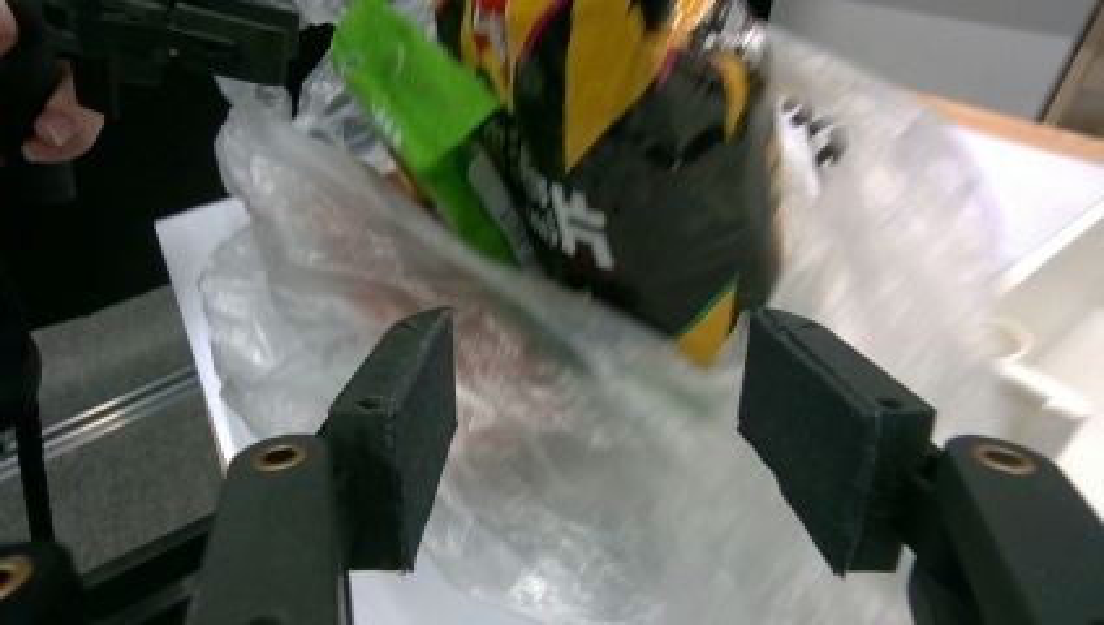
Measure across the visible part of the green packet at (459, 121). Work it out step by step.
Physical size ≈ 2.9 cm
Opposite edges: (405, 162), (492, 97)
Size in pixels = sqrt((492 - 405)^2 + (162 - 97)^2) = 109 px
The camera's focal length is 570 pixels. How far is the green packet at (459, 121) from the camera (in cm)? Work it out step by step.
Depth = focal length * physical size / size in pixels = 570 * 2.9 / 109 = 15.2 cm
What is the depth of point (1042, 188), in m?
0.34
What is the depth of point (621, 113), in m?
0.12
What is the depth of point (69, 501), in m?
1.00
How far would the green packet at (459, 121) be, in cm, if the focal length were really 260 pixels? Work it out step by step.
Depth = focal length * physical size / size in pixels = 260 * 2.9 / 109 = 6.9 cm
